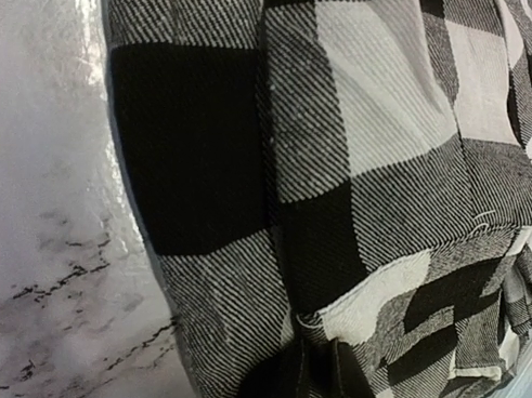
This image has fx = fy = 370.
the cloth at x=346, y=95 offset from gripper (L/R) = 5 millimetres right
up-down alignment to the cloth at x=346, y=95, tool frame = 70 millimetres up
